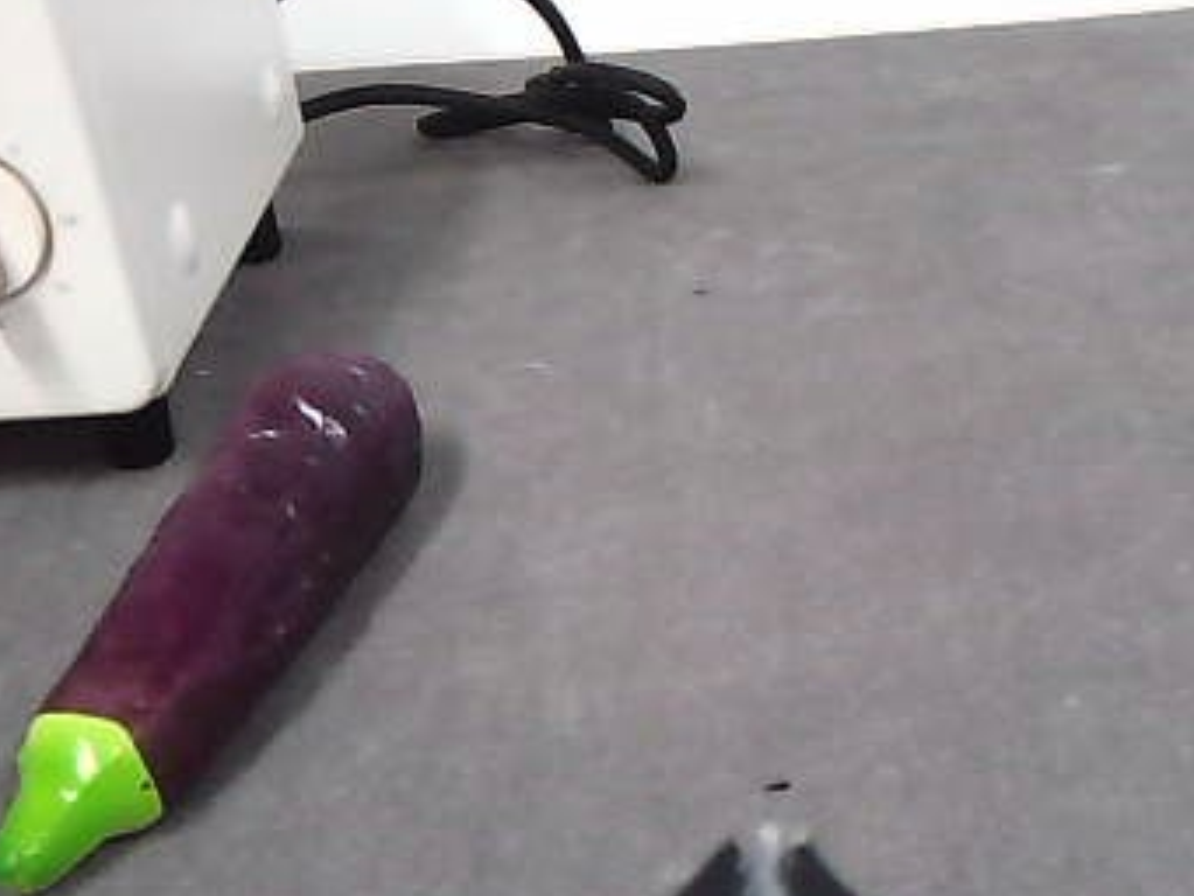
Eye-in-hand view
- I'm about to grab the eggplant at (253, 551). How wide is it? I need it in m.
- Looks like 0.035 m.
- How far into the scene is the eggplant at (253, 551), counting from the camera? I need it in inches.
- Depth: 13.2 in.
